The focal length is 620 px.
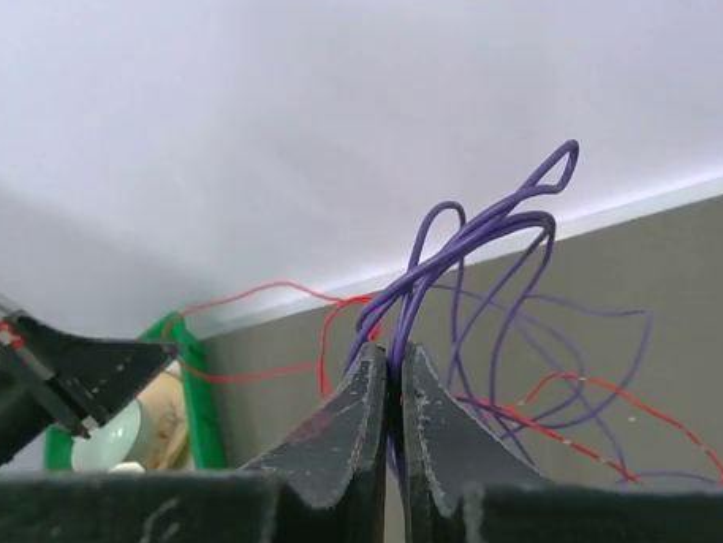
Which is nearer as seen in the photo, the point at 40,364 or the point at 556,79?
the point at 40,364

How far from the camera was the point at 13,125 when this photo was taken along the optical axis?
695 millimetres

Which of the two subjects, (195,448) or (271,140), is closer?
(271,140)

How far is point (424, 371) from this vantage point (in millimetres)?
121

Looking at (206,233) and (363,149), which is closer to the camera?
(363,149)

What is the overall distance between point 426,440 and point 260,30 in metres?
0.55

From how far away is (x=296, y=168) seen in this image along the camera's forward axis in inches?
27.53

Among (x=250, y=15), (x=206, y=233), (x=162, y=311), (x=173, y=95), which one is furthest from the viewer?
(x=162, y=311)

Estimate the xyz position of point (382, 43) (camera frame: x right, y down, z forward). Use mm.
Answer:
(20, -209, 569)

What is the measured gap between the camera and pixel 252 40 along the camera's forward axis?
1.910 ft

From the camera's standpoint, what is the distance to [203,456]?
72.5 centimetres

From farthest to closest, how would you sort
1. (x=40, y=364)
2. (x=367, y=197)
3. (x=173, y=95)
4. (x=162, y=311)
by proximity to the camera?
(x=162, y=311)
(x=367, y=197)
(x=173, y=95)
(x=40, y=364)

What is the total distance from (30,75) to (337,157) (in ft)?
1.03

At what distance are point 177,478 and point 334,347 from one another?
760 mm

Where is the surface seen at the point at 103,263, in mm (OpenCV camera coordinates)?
(-350, -11, 874)

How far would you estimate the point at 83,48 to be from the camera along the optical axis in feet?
2.00

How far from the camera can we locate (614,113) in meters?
0.60

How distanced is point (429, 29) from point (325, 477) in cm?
53.9

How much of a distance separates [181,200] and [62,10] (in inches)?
9.54

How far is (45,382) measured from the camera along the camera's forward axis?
43.8 cm

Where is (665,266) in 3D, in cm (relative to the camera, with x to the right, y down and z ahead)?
(31.0, -0.5, 60.8)

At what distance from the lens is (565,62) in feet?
1.84

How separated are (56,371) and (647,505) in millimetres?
479
